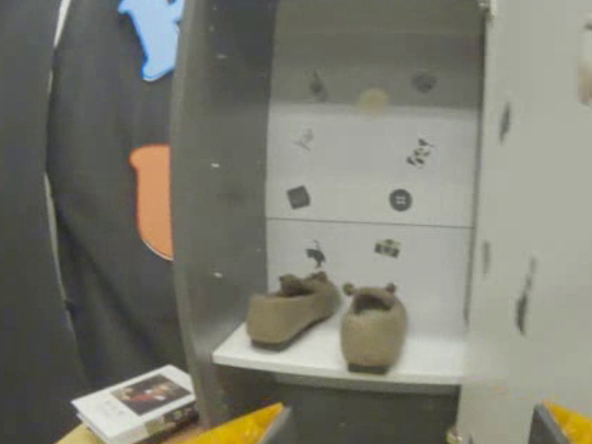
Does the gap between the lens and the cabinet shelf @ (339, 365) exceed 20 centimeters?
Yes.

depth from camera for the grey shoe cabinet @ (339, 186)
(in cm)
Roughly 79.0 centimeters.

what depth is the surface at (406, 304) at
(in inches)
Roughly 31.0 inches.

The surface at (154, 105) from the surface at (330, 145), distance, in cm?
Roughly 51.3 centimeters.

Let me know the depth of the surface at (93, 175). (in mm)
Roughly 1091 millimeters.

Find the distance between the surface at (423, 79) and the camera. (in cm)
Roughly 73.4 centimeters.

